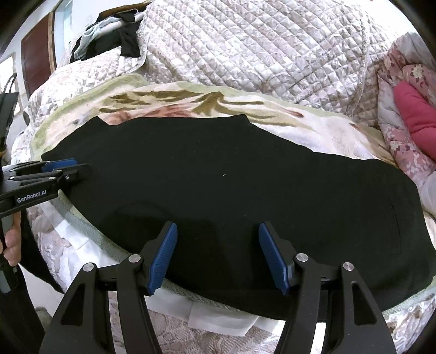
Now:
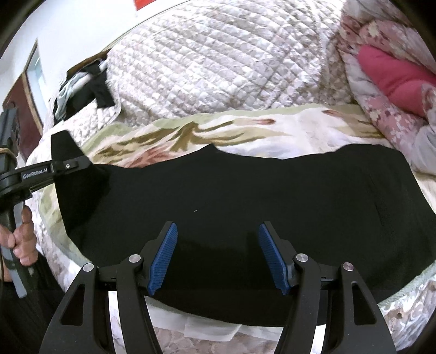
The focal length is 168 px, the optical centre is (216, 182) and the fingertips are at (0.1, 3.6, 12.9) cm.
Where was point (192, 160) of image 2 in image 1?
[220, 125]
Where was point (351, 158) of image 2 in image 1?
[375, 171]
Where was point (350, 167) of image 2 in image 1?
[374, 179]
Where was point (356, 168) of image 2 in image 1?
[379, 182]
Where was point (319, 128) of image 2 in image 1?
[346, 137]
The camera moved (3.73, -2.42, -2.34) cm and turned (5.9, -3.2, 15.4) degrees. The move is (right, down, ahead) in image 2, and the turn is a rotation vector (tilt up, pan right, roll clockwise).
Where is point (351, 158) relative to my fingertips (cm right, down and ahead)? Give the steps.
In image 1: (375, 171)
Lens distortion: too large to triangulate
Depth ~ 15.2 cm
Right of the camera ~ 16.1 cm
Down from the camera ~ -2.9 cm
From the fingertips = (right, down, depth) - fingertips = (16.1, -2.9, 15.2) - (0.1, 3.6, 12.9) = (16.0, -6.5, 2.3) cm
Is that point where the fingertips would close? no
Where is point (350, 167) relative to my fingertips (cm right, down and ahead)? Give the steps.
In image 1: (374, 179)
Lens distortion: too large to triangulate
Depth ~ 14.6 cm
Right of the camera ~ 15.1 cm
Down from the camera ~ -1.7 cm
From the fingertips = (right, down, depth) - fingertips = (15.1, -1.7, 14.6) - (0.1, 3.6, 12.9) = (15.0, -5.3, 1.7) cm
Is that point where the fingertips would close? no
